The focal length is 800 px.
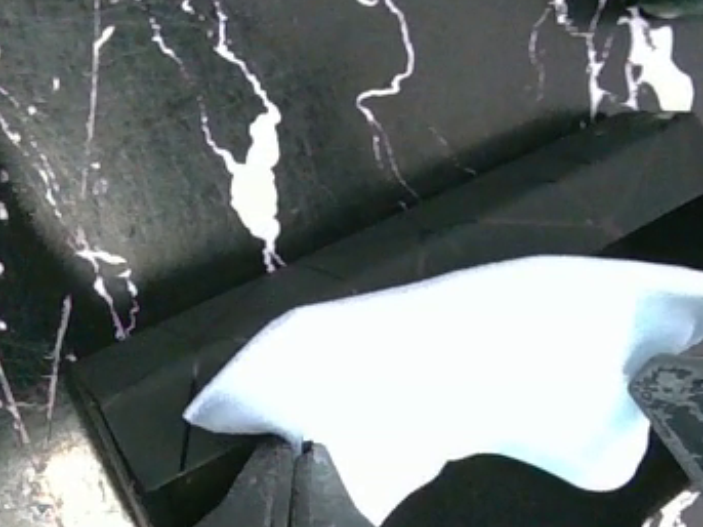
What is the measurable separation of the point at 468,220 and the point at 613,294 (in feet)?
0.119

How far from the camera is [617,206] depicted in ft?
0.630

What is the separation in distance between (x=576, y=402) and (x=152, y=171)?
11.1 cm

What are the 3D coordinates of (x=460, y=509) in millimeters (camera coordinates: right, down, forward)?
(28, 64, 204)

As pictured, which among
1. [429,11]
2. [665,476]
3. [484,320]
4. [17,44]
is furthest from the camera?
[665,476]

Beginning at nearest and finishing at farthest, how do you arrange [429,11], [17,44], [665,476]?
[17,44], [429,11], [665,476]

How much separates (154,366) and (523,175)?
0.100m

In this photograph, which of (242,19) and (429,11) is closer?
(242,19)

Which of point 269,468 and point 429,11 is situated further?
point 429,11

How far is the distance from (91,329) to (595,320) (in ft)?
0.361

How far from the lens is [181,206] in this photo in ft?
0.553

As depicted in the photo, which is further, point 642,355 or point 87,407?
point 642,355

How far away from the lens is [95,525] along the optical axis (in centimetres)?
16.9

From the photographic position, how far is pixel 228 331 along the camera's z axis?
0.502 ft

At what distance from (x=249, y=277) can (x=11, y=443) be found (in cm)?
6.2

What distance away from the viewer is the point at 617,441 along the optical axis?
0.661 ft

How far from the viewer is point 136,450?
0.139 meters

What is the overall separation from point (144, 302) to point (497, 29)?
0.355 feet

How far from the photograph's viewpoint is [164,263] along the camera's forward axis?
168mm

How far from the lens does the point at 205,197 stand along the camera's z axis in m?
0.171

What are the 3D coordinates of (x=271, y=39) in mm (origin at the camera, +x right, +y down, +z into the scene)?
(-17, -47, 174)

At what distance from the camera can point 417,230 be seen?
0.586 ft

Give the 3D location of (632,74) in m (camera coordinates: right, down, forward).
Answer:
(0.077, -0.051, 0.230)
